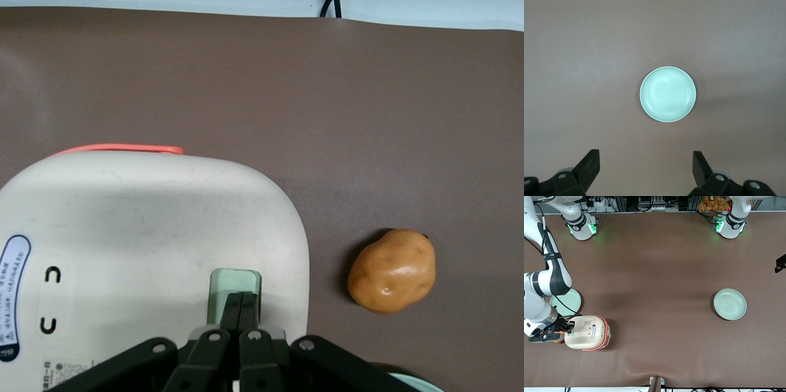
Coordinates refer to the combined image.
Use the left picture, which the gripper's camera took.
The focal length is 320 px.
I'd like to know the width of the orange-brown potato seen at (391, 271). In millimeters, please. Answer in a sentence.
To fit around the orange-brown potato seen at (391, 271), the fingers should spread 90 mm.
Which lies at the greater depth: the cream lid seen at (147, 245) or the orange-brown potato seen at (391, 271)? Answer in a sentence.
Between the cream lid seen at (147, 245) and the orange-brown potato seen at (391, 271), the one lying at greater depth is the orange-brown potato.
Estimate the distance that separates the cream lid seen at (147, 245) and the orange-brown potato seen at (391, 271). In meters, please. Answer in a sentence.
The straight-line distance between the cream lid seen at (147, 245) and the orange-brown potato seen at (391, 271) is 0.22 m.
